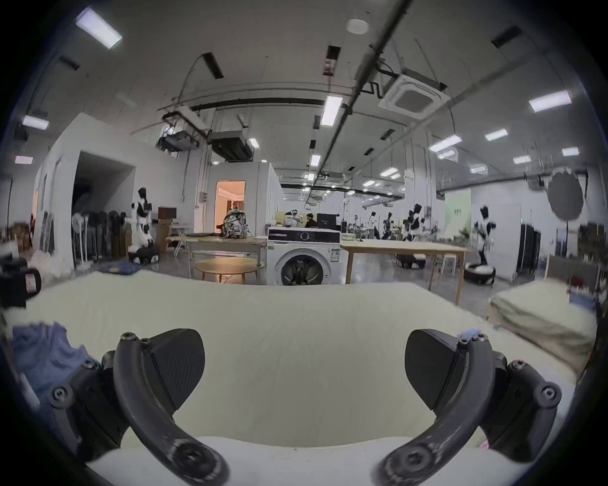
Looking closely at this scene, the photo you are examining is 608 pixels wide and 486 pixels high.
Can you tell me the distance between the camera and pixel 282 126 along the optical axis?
21.965 ft

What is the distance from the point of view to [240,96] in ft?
13.90

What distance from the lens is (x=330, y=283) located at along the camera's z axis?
1.49m

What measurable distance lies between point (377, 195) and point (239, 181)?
6.01 meters

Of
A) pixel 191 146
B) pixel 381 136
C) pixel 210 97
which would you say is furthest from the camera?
pixel 381 136

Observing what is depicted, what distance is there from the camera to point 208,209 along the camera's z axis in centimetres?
604.5

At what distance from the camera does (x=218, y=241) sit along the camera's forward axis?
145.2 centimetres

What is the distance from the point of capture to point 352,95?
290.3 centimetres

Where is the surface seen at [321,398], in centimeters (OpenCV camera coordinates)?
(3.6, 30.7, 26.7)

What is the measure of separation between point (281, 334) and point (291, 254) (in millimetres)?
944

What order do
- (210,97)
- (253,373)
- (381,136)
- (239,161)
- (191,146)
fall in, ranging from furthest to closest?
(381,136) > (239,161) > (191,146) > (210,97) > (253,373)

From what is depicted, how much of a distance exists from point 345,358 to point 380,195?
8.34 meters

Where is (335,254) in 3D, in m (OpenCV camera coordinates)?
(0.254, 0.094, 1.441)

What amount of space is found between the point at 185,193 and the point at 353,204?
7.03 metres

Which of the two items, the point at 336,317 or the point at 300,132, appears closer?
the point at 336,317

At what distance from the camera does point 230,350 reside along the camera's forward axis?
1.295 ft

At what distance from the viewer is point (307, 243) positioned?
1411 mm

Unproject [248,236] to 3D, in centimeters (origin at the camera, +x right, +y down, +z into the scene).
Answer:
(-54.3, -6.4, 171.8)

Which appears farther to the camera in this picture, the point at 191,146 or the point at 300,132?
the point at 300,132

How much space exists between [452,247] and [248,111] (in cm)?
747.4

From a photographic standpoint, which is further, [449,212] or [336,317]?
[449,212]

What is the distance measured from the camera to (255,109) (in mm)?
5391

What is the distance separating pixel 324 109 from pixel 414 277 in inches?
157.96
